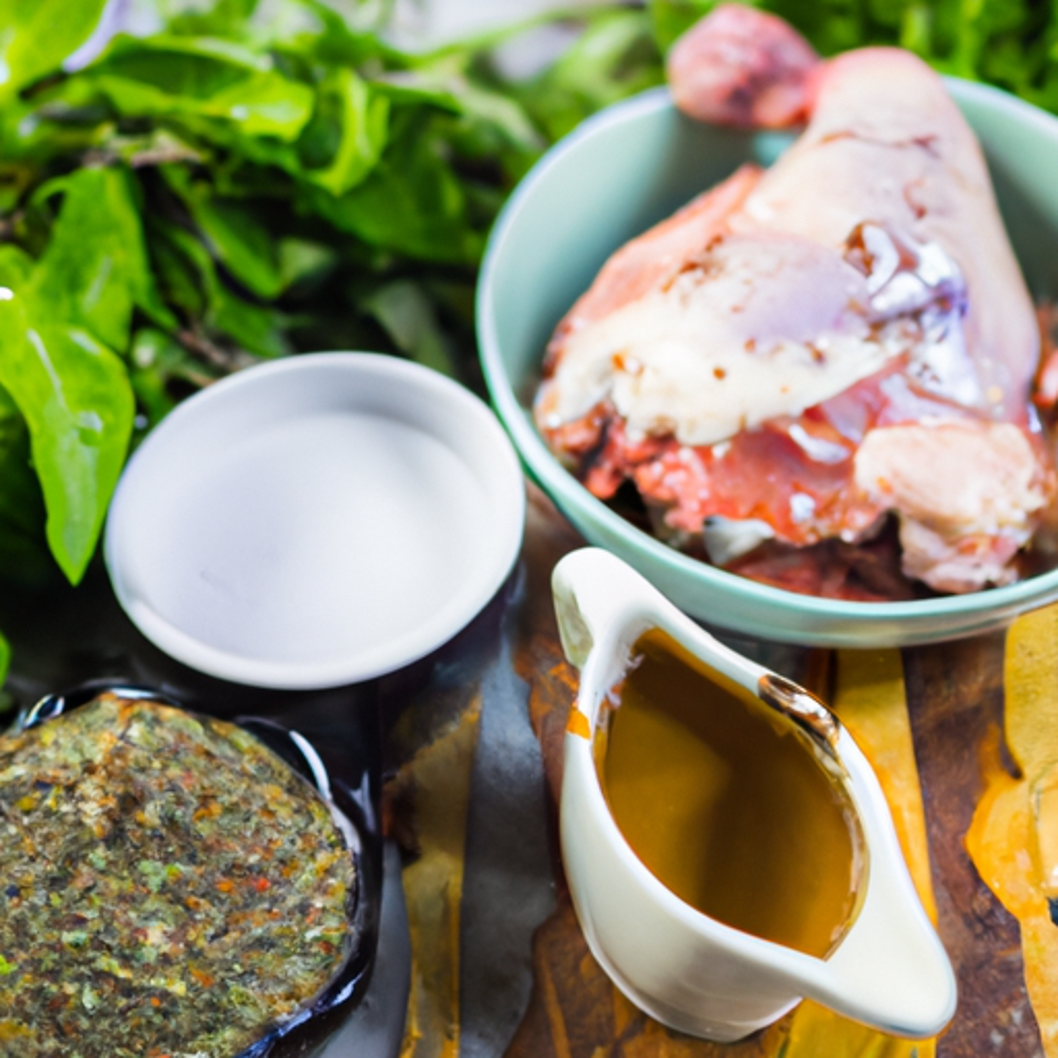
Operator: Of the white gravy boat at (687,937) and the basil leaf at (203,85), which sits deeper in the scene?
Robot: the basil leaf
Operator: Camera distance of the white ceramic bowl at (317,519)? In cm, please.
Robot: 32.5 cm
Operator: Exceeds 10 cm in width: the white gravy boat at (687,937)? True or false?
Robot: false
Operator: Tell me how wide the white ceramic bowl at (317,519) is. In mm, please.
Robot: 92 mm
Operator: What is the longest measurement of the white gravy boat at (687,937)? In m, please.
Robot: 0.097 m
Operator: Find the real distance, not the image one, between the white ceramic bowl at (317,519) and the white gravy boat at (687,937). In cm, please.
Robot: 13.4 cm
